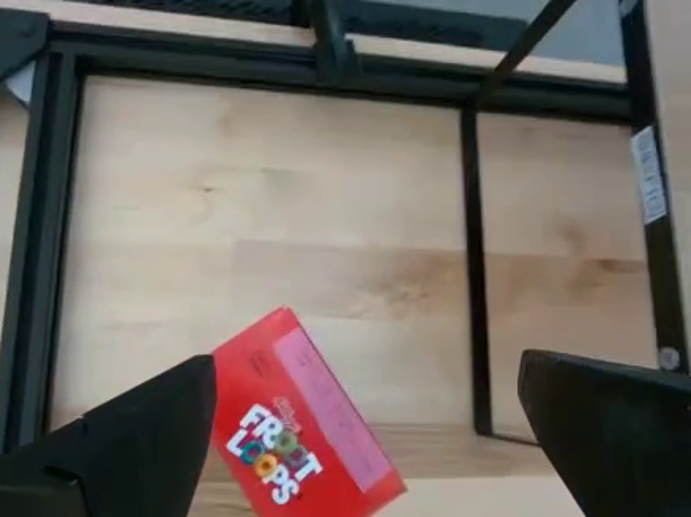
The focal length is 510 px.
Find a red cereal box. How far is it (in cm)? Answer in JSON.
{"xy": [300, 450], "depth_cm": 15.9}
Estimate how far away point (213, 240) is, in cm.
29.4
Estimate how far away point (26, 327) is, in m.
0.249
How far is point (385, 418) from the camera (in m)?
0.292
